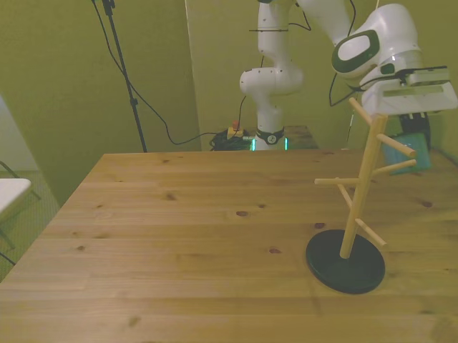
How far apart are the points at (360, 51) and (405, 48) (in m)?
0.086
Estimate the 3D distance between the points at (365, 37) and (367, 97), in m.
0.145
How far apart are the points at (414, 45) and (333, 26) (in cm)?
25.6
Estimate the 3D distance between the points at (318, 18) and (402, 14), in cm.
22.6
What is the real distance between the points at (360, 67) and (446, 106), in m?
0.197
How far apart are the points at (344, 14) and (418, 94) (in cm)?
32.4
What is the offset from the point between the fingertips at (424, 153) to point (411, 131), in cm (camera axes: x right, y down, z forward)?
-2.1, -4.6, 0.6
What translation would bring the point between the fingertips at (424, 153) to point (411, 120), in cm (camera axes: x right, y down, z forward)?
-2.6, -6.9, 0.1
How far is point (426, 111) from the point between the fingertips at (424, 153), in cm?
9.0
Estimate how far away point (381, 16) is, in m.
0.621
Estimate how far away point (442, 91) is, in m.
0.600
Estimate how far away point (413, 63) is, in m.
0.579
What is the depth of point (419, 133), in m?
0.582
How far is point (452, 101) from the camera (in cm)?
59.7
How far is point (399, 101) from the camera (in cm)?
58.5
